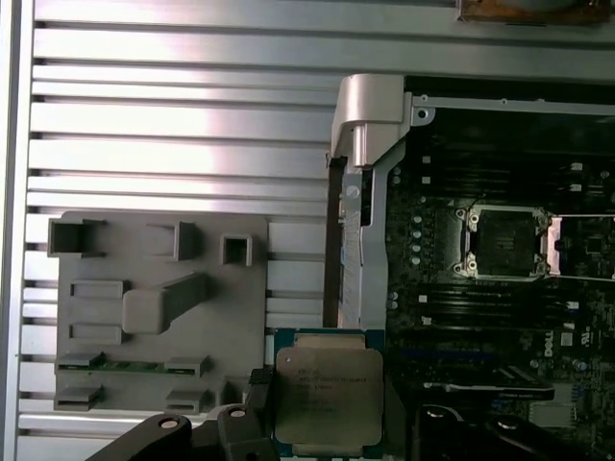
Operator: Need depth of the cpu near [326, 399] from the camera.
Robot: 0.149 meters
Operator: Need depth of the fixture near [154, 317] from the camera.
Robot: 0.258 meters
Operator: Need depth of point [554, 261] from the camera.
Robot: 0.370 meters
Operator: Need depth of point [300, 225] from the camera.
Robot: 0.405 meters
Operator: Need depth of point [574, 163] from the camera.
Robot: 0.368 meters
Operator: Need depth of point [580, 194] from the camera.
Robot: 0.378 meters
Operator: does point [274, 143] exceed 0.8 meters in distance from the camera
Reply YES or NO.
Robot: NO
